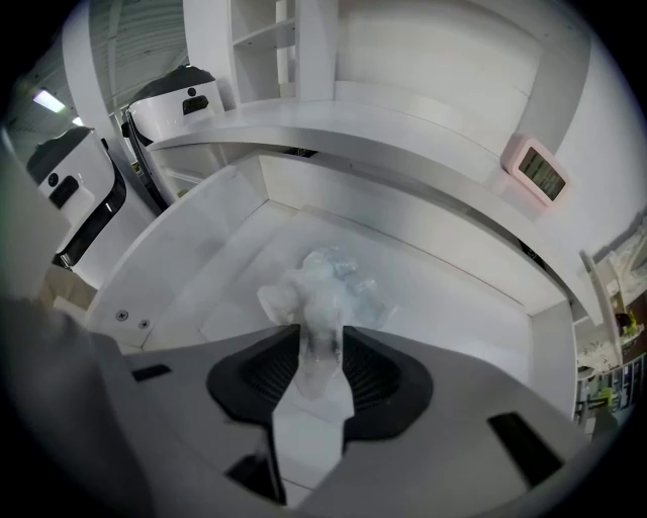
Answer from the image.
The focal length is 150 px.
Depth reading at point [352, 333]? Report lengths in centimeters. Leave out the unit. 8.6
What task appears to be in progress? Picking up or placing crumpled clear plastic
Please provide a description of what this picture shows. A wide-angle view shows a gripper with black fingers at a crumpled piece of translucent plastic inside an open white drawer, with a pink-framed digital display on the white surface above and white machines with black trim in the background.
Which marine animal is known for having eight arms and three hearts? The octopus
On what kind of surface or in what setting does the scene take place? Inside an open white drawer
